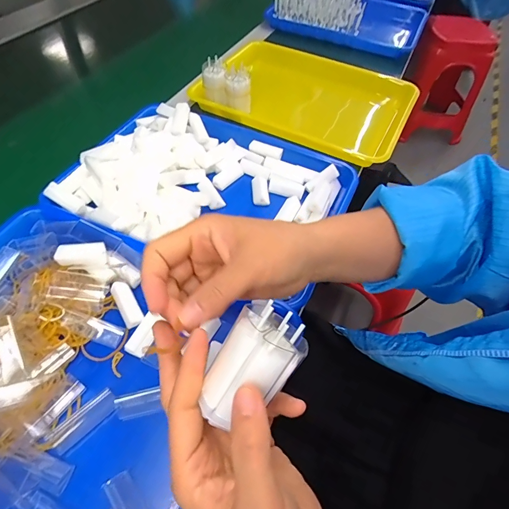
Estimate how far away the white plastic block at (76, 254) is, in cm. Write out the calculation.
Opposite edges: (53, 255), (106, 253)
Physical size: about 5.2 cm
Size in the image = sqrt((106 - 53)^2 + (255 - 253)^2) = 53 px
Focal length: about 350 px
Distance = focal length * physical size / size in the image = 350 * 5.2 / 53 = 34.3 cm
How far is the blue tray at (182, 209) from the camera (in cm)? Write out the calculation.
Opposite edges: (44, 211), (341, 162)
Physical size: about 37.6 cm
Size in the image = sqrt((341 - 44)^2 + (211 - 162)^2) = 301 px
Distance = focal length * physical size / size in the image = 350 * 37.6 / 301 = 43.7 cm
